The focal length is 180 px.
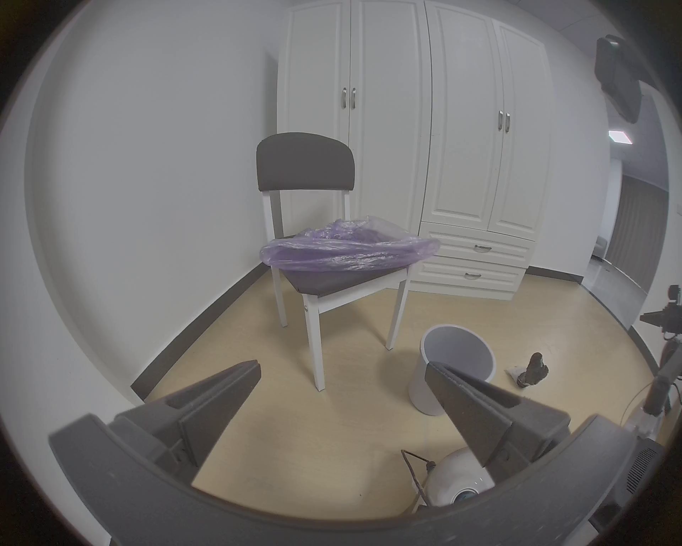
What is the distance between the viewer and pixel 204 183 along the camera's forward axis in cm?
70.8

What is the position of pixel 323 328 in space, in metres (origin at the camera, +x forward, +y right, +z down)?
(0.841, -0.082, 0.258)

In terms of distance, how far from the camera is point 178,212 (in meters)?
0.603

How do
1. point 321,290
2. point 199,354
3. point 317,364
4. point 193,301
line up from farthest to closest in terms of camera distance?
1. point 193,301
2. point 199,354
3. point 317,364
4. point 321,290

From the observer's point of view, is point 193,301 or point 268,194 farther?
point 193,301

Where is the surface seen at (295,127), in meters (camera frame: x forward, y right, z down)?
(0.794, -0.238, -0.766)

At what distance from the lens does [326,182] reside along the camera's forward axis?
650 mm

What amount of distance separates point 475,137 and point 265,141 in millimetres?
945

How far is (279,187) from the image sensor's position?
57.0 centimetres

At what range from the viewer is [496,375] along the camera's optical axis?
55.8 cm

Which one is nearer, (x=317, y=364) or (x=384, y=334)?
(x=317, y=364)

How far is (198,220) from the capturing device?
712 millimetres

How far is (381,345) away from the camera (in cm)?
75.3

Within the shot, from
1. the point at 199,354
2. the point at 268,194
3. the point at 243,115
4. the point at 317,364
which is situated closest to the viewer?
the point at 317,364

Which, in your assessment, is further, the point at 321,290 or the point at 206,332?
the point at 206,332

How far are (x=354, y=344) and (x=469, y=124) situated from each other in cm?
118.4

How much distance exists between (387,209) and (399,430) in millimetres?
948

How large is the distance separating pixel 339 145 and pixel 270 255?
1.792 ft

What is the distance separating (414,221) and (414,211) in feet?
0.181

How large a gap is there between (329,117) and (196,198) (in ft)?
2.471

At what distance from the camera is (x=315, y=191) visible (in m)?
0.943

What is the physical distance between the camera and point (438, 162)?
753 millimetres

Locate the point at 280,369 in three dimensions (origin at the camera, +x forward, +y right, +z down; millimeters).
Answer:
(638, -231, 366)
